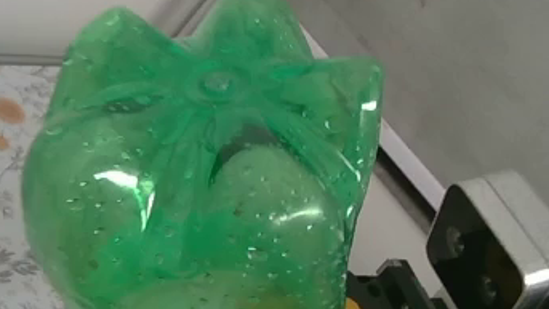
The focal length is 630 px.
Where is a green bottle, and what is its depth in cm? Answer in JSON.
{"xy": [197, 176], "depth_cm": 8.5}
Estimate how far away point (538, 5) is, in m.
0.792
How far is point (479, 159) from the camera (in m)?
0.835
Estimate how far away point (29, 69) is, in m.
0.779
